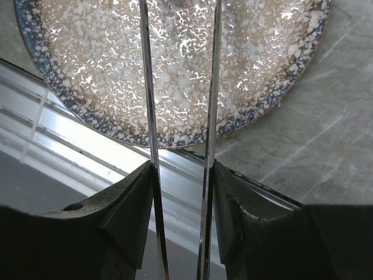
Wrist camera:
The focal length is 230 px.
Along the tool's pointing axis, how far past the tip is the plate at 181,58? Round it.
Roughly 0.10 metres ahead of the tips.
